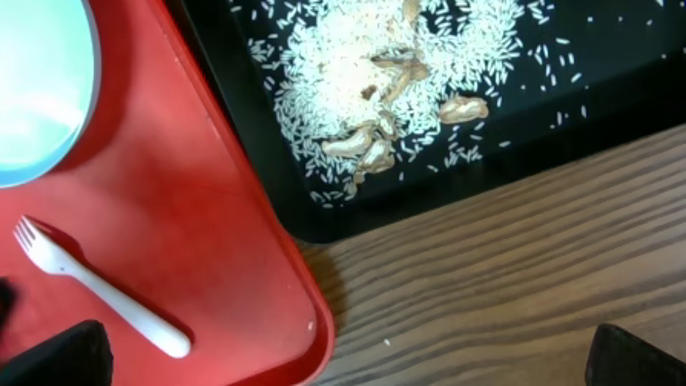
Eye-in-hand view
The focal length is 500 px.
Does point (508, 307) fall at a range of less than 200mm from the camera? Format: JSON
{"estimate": false}
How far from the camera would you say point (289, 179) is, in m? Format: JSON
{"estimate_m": 0.313}
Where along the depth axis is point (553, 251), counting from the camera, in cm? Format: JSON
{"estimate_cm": 30.3}
